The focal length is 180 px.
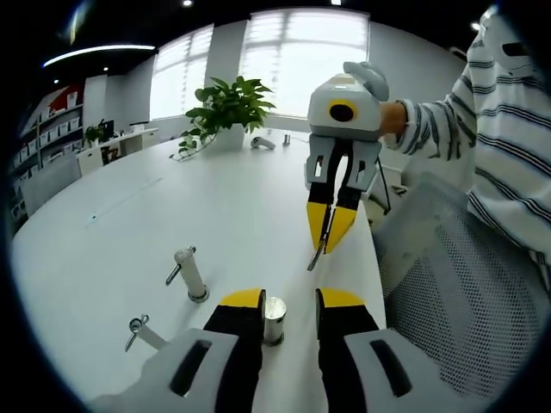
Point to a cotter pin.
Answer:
(316, 256)

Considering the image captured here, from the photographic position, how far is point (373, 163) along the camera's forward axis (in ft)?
0.562

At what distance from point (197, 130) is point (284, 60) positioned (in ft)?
6.900

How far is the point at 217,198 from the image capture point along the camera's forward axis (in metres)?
0.380

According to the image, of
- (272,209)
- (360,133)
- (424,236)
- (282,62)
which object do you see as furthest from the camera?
(282,62)

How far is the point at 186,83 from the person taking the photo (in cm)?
228.1

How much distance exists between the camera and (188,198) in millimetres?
366

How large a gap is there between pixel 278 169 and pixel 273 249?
0.389 metres

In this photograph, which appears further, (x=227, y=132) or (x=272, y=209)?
(x=227, y=132)

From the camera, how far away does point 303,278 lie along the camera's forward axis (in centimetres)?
22.3

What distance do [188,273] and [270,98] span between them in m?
2.577

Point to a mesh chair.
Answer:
(447,285)

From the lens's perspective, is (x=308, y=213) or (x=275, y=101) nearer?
(x=308, y=213)

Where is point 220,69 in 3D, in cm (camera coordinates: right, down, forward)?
(-101.9, -215.1, 202.2)

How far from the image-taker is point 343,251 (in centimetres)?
27.6

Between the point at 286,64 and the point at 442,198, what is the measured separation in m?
2.576

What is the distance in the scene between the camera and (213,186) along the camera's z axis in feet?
1.420

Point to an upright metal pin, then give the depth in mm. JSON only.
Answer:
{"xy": [274, 317], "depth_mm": 109}

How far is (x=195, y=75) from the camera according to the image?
2.192 metres

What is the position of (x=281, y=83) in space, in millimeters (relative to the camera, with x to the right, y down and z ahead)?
(-78, -1706, 2034)
